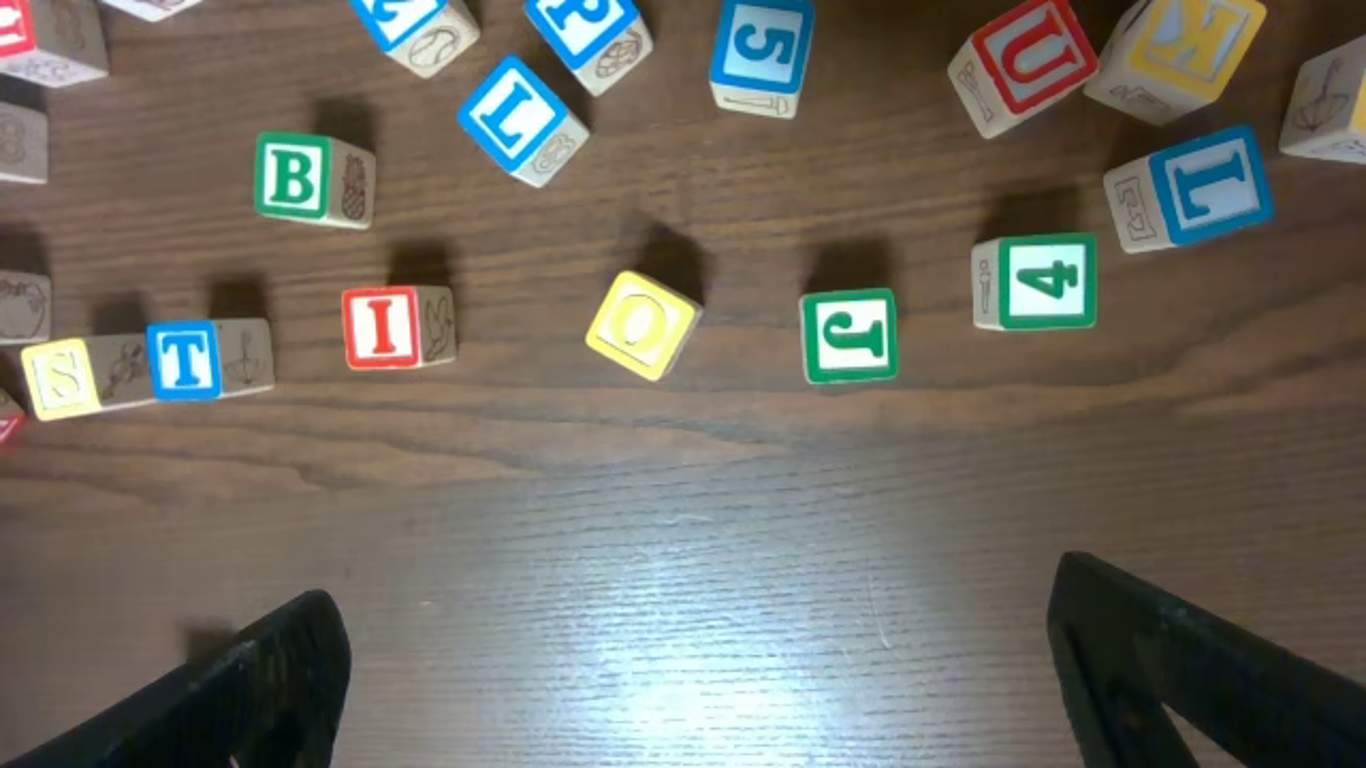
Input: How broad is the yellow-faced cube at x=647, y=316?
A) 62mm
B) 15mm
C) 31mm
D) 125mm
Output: C
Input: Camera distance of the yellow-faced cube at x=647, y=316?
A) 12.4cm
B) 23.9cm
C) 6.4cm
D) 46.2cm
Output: B
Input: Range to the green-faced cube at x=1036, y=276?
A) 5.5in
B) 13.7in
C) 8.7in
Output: C
